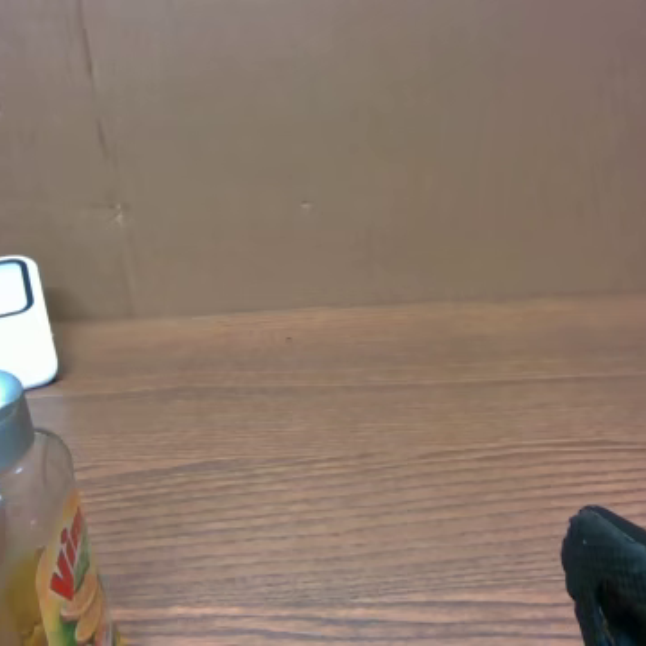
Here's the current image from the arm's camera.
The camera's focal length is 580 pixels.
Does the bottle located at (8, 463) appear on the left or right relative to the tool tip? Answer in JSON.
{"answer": "left"}
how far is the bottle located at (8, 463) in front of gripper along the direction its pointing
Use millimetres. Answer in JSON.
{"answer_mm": 80}
